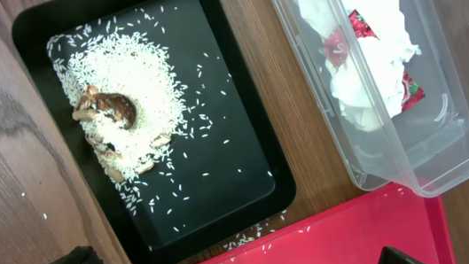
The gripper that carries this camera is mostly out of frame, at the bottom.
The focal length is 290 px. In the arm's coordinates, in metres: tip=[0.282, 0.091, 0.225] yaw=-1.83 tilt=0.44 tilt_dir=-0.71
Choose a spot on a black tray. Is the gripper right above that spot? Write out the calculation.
Black tray: at (236, 198)
Where the gripper would land: (196, 175)
Gap right in the picture ≈ 0.046 m
Gap up in the picture ≈ -0.028 m
Picture right, in the arm's axes = (cos(yaw), sin(yaw)) = (cos(-1.83), sin(-1.83)) = (-0.256, -0.967)
Picture up, in the arm's axes = (-sin(yaw), cos(yaw)) = (0.967, -0.256)
Move = gap right × picture right + gap up × picture up = 0.046 × (-0.256, -0.967) + (-0.028) × (0.967, -0.256) = (-0.039, -0.037) m
Goal = tip + move = (0.282, 0.091) + (-0.039, -0.037) = (0.243, 0.054) m
Length of the move = √((-0.039)² + (-0.037)²) = 0.054 m
Lined up (within 0.02 m)? 0.054 ≥ 0.02, so no
